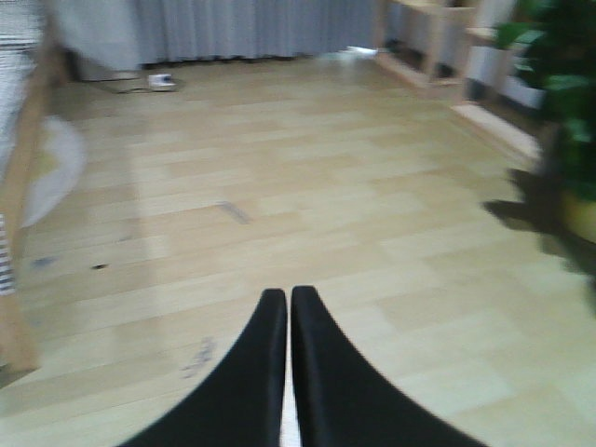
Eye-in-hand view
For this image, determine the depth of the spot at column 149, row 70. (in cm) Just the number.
300.4
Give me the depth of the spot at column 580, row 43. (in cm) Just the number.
139.5
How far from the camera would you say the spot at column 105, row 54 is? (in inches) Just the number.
106.6
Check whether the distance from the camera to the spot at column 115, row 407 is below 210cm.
Yes.
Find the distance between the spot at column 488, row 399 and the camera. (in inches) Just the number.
44.5
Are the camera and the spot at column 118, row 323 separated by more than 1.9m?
No.
